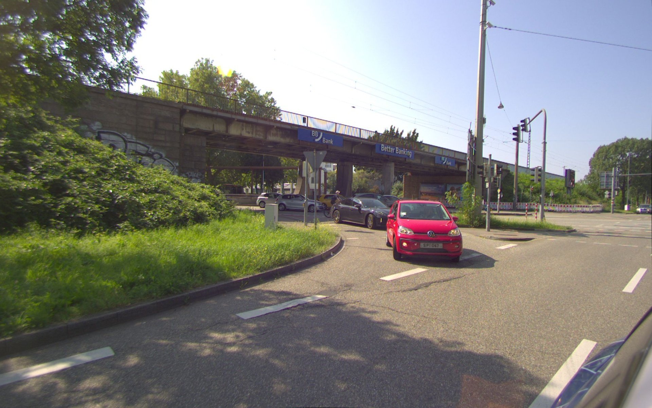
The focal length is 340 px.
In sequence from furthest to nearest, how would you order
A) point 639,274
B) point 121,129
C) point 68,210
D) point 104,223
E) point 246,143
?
point 246,143 > point 121,129 > point 104,223 > point 68,210 > point 639,274

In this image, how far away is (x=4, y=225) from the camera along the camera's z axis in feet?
24.6

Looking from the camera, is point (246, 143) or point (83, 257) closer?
point (83, 257)

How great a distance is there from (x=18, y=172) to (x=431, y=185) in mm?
48512

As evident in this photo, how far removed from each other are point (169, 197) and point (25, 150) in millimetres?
4139

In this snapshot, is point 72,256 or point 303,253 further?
point 303,253

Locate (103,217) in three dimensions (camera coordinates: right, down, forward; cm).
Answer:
(-592, 45, 912)

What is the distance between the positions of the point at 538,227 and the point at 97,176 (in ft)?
63.1

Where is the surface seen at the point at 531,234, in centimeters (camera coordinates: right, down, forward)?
(863, 135, 1385)

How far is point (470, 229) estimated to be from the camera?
15657 millimetres

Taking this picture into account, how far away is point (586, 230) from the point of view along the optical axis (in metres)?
16.4

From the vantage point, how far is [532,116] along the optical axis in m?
21.4

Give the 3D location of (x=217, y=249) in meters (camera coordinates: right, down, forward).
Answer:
(-2.16, 0.99, 7.01)

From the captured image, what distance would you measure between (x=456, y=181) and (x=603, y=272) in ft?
149

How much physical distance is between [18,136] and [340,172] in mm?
28028

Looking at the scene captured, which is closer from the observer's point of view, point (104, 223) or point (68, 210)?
point (68, 210)

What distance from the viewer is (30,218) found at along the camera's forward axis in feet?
25.6

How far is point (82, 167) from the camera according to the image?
10.2 meters

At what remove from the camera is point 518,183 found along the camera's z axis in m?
47.0

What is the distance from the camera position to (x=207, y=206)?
1263cm

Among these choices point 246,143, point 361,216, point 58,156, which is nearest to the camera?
point 58,156

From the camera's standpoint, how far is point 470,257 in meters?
8.57

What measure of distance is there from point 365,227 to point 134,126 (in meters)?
13.8
